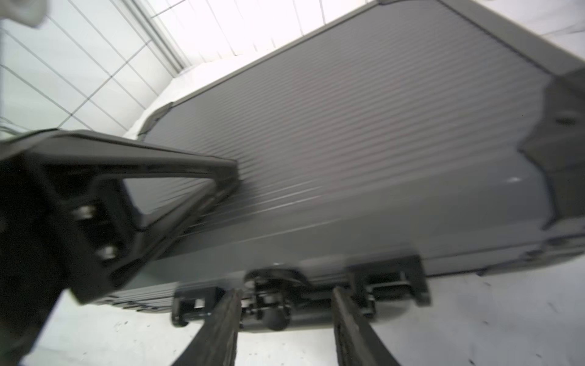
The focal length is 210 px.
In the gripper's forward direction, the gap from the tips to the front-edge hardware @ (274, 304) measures 0.3 inches.
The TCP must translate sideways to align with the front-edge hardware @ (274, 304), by 0.3 inches left.
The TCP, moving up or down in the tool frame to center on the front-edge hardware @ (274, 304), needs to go 0.6 inches down.
